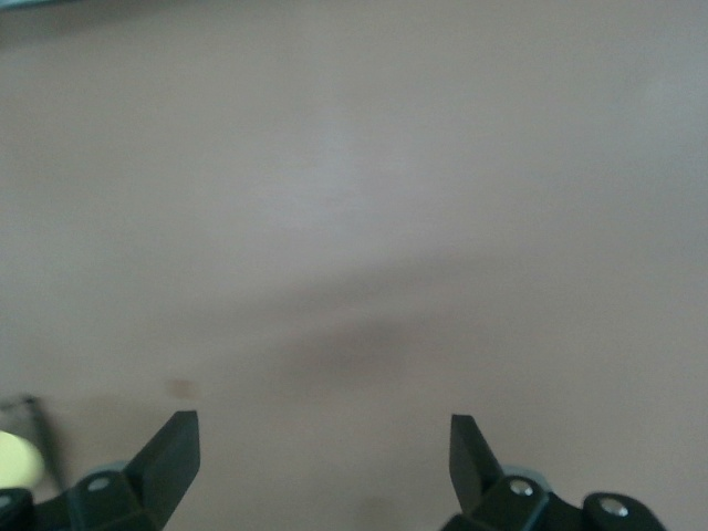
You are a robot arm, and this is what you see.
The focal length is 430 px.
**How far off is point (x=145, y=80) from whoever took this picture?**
0.482 m

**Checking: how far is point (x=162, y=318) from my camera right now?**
0.508 m

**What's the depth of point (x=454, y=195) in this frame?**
0.509 m

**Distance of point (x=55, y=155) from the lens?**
0.485 m

